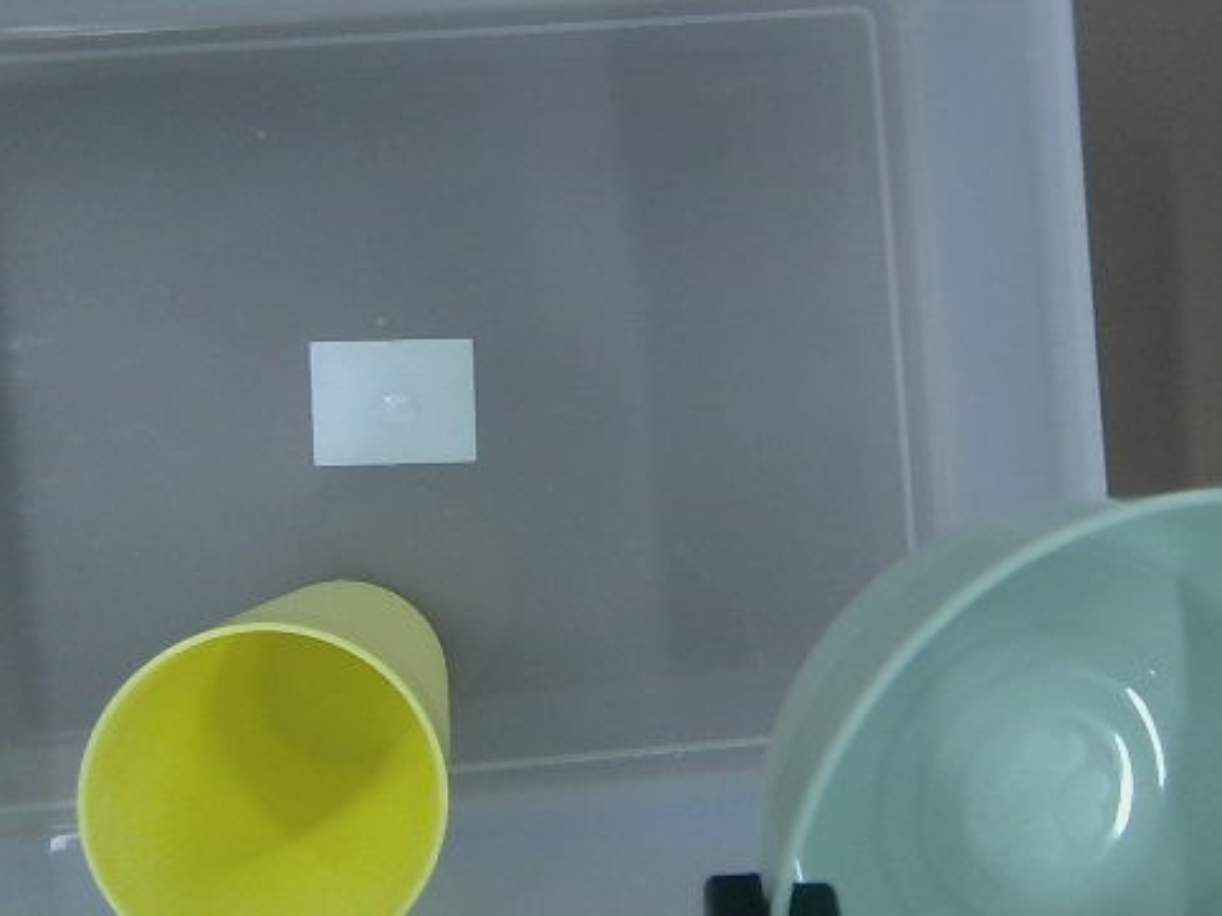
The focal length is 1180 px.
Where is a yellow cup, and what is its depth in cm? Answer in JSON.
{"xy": [269, 778], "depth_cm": 29.2}
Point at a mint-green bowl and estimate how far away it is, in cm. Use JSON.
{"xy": [1142, 717], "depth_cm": 20.9}
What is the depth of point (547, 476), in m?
0.329
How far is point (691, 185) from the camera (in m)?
0.332
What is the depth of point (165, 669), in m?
0.247
